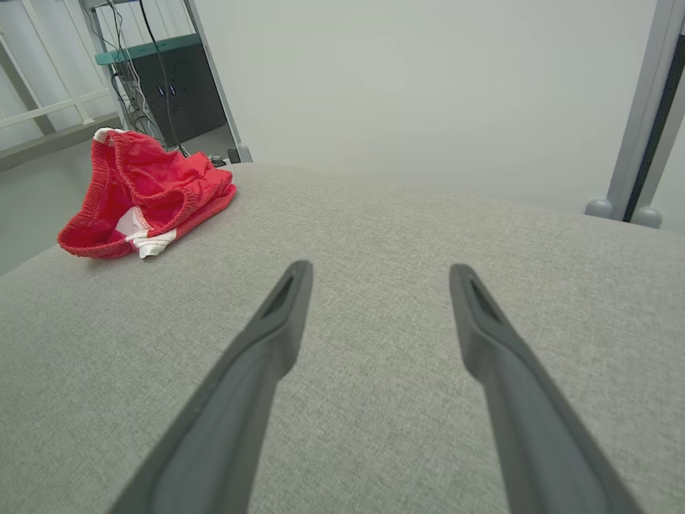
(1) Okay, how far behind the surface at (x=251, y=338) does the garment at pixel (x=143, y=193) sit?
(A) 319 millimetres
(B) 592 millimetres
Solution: A
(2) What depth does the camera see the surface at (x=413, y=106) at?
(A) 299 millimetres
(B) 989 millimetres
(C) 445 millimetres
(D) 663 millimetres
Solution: D
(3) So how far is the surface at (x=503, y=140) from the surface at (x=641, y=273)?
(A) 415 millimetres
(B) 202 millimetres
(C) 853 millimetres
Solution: A
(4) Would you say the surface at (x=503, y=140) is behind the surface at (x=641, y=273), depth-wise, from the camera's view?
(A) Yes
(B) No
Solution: A
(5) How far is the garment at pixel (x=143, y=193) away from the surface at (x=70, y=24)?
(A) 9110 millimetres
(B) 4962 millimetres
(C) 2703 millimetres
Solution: C
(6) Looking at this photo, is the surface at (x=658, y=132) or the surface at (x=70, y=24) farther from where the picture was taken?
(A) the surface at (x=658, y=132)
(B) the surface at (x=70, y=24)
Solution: B
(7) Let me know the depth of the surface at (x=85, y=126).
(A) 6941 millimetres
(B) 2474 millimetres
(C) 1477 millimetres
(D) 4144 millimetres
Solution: B
